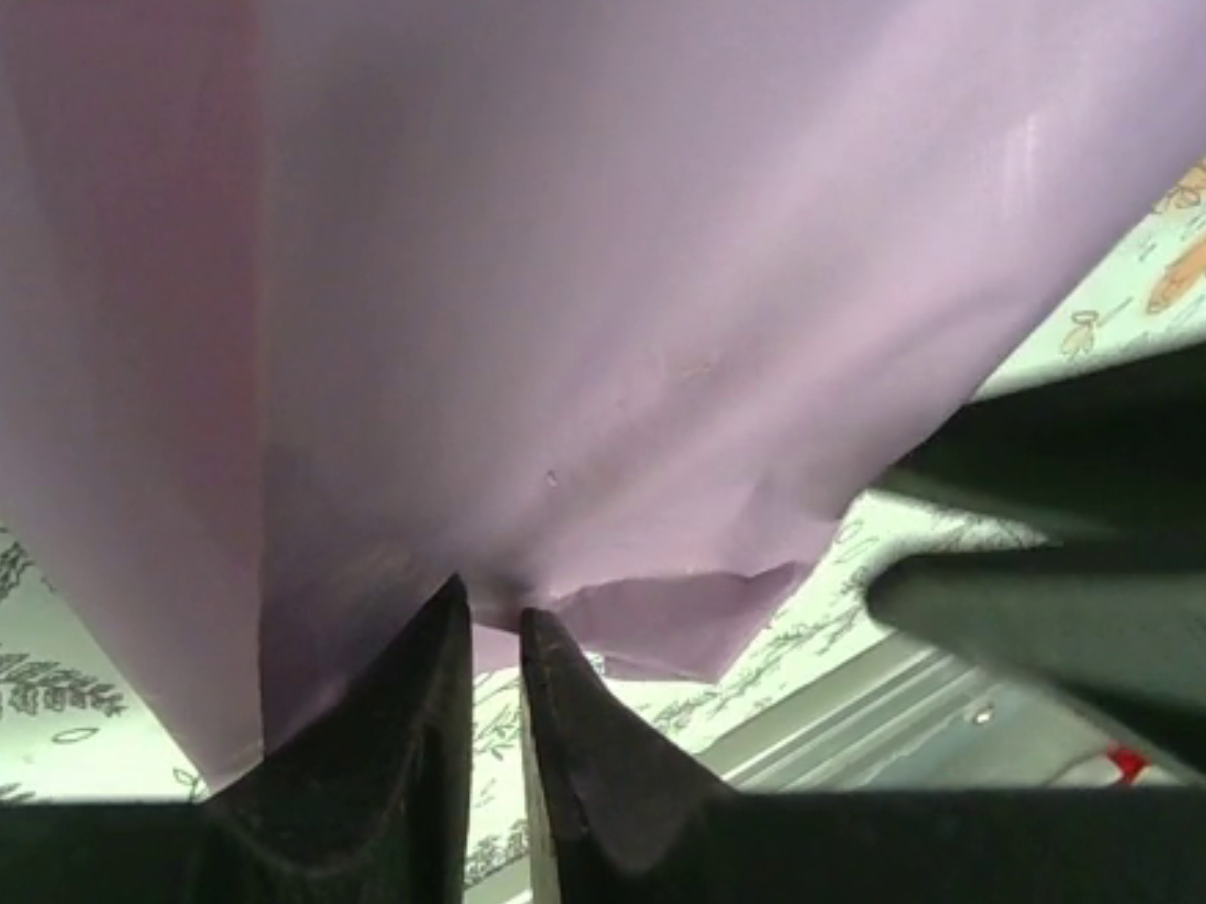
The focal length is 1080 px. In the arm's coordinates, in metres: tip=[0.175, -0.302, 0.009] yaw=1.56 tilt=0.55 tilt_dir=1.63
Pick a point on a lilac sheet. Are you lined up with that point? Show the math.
Lilac sheet: pixel (520, 210)
Spot straight below the gripper: (481, 612)
Error right in the picture ≈ 0.005 m
Error up in the picture ≈ 0.064 m
Picture right, in the arm's axes = (cos(yaw), sin(yaw)) = (cos(1.56), sin(1.56)) = (0.011, 1.000)
Picture up, in the arm's axes = (-sin(yaw), cos(yaw)) = (-1.000, 0.011)
Move = error right × picture right + error up × picture up = 0.005 × (0.011, 1.000) + 0.064 × (-1.000, 0.011) = (-0.064, 0.006) m
Goal = tip + move = (0.175, -0.302) + (-0.064, 0.006) = (0.111, -0.296) m
Distance to move = √((-0.064)² + 0.006²) = 0.064 m
Lined up (within 0.02 m)? 0.064 ≥ 0.02, so no
